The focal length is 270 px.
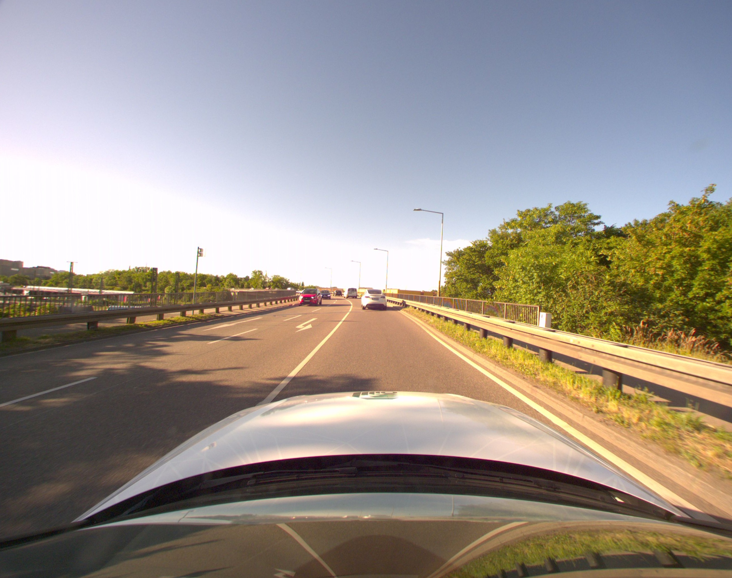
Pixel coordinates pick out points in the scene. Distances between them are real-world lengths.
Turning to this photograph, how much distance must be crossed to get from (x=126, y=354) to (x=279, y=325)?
5.68 meters

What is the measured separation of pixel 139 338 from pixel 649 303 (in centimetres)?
1736

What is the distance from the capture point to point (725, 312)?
8314mm

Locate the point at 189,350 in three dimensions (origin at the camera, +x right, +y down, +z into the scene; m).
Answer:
(-4.52, 1.55, 6.82)

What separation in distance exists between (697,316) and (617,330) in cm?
473

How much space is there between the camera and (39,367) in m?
5.36

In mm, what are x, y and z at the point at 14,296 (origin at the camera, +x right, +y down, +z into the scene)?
(-11768, 299, 9029)

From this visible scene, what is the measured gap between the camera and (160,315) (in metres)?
11.7

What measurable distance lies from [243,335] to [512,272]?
11.1m

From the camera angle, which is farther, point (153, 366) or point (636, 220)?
point (636, 220)

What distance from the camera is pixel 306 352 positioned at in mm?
6830

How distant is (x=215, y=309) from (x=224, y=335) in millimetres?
10311

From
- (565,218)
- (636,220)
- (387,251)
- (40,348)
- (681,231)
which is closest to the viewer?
(40,348)

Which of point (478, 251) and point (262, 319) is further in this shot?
point (478, 251)

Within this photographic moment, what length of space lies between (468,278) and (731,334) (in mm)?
15837

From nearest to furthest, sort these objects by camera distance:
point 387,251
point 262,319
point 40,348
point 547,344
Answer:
point 547,344
point 40,348
point 262,319
point 387,251

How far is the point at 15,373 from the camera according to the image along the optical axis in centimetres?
498

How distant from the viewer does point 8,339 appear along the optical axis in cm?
741

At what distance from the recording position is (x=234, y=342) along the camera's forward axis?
8.01 metres

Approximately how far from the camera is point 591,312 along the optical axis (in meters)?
8.24

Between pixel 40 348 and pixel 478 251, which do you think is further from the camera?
pixel 478 251

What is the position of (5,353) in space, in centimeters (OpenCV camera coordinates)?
(-856, 152, 640)

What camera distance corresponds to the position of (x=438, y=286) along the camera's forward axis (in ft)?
79.8
